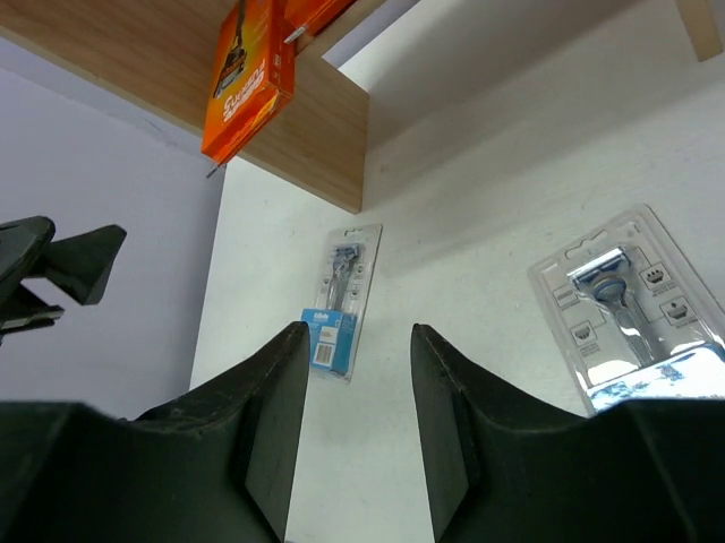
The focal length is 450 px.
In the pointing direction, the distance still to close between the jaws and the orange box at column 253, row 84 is 238 mm.
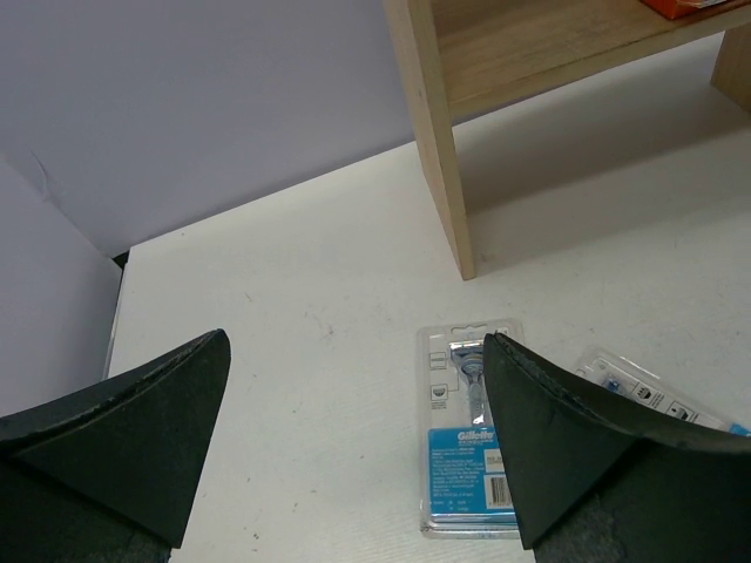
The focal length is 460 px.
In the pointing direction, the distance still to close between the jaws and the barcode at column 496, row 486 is 26 mm.
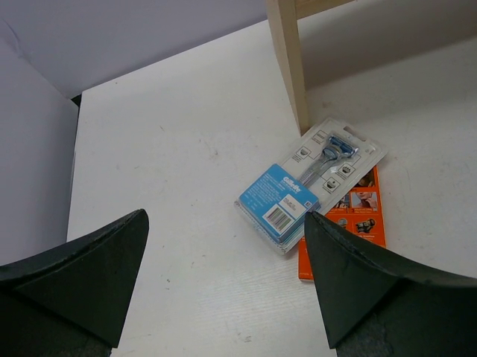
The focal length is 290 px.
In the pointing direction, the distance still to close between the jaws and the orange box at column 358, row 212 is 116 mm.
